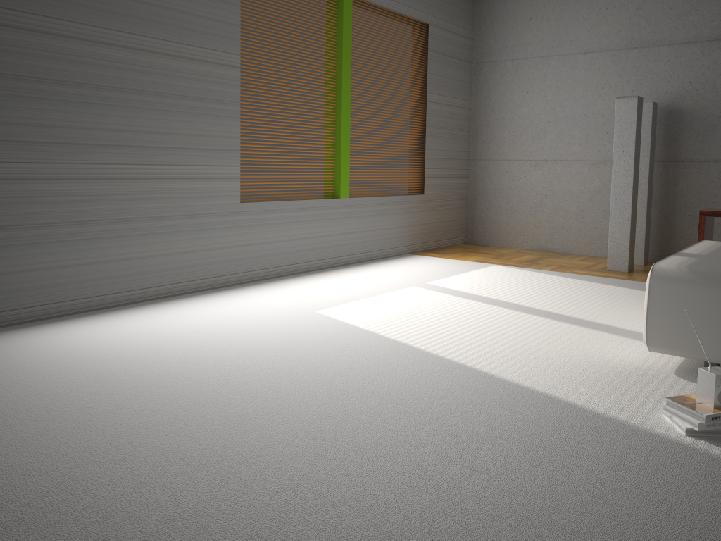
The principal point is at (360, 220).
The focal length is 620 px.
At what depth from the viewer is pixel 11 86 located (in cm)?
358

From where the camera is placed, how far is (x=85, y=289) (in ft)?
13.2

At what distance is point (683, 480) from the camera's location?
1982mm

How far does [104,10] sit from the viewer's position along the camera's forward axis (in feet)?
13.1

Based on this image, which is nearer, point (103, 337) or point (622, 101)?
point (103, 337)

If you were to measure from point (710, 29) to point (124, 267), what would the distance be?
599 cm

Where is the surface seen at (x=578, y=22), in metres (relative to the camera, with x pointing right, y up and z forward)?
(2.49, 2.25, 7.10)

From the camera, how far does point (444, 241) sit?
7672 millimetres

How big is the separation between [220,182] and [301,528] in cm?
348

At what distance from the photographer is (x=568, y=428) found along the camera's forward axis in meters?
2.36

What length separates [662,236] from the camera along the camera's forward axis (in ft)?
21.9

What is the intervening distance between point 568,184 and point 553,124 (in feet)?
2.39

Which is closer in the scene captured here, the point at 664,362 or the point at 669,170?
the point at 664,362

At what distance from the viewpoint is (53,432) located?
2.24 m

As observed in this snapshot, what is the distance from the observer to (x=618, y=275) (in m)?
5.84

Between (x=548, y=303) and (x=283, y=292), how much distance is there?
1.99 meters

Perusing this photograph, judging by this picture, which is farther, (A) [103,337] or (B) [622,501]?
(A) [103,337]

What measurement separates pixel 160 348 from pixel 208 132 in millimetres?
1959

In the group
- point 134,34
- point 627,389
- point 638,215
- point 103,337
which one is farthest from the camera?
point 638,215

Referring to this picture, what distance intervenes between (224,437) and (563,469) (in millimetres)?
1171

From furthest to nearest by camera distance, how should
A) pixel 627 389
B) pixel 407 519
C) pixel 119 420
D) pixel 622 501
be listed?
pixel 627 389, pixel 119 420, pixel 622 501, pixel 407 519

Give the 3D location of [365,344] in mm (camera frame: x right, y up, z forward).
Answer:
(29, -681, 3435)

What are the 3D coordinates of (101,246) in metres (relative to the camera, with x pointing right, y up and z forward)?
(-1.70, -0.17, 4.09)
